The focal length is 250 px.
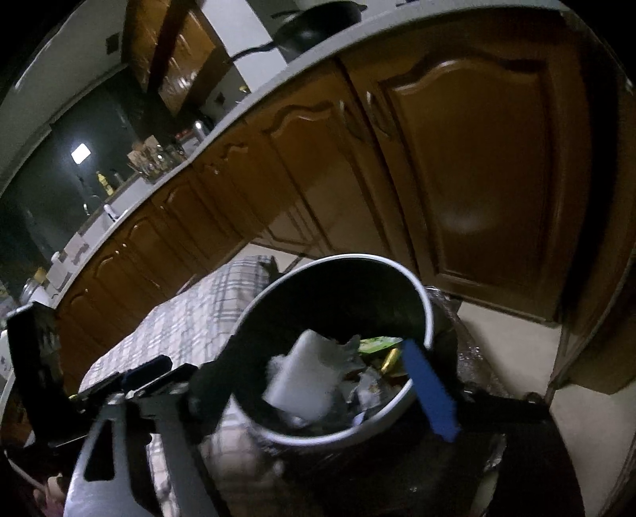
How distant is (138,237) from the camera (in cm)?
112.5

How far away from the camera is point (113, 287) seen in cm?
105.7

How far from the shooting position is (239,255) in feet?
5.02

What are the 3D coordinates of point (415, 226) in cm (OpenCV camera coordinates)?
(23.0, -11.3, 56.4)

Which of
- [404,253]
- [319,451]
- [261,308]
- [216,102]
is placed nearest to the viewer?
[319,451]

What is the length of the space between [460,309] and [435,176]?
0.40 meters

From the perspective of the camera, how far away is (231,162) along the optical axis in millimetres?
908

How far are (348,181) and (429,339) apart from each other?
0.53 m

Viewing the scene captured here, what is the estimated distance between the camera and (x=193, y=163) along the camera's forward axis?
1.20 m

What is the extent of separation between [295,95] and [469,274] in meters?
0.61

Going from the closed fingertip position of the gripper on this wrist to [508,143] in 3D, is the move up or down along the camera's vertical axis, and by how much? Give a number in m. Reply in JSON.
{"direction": "up", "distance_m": 0.243}

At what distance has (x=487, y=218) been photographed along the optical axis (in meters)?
0.41

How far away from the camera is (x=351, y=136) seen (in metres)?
0.47

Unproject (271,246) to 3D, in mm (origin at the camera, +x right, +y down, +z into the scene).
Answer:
(-282, -141, 1347)

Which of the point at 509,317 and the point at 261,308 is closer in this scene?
the point at 261,308

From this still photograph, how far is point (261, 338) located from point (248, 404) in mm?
84

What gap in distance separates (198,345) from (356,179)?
1.649ft

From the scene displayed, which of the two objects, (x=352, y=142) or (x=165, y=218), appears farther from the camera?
(x=165, y=218)

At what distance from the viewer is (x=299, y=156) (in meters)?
0.64

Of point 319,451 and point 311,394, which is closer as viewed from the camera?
point 319,451

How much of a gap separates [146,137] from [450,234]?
2132mm

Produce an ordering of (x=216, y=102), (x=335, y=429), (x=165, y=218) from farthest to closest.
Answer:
(x=216, y=102) > (x=165, y=218) > (x=335, y=429)

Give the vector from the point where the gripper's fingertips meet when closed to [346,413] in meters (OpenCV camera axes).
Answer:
(0.020, 0.086, 0.056)

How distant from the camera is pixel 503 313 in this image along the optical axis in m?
0.55

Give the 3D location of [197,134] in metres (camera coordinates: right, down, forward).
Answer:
(-0.796, -0.878, 1.230)

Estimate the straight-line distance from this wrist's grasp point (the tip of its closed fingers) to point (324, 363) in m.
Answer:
0.09

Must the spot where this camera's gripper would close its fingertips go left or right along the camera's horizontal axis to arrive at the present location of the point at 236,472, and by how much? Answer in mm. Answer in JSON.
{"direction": "left", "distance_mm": 70}
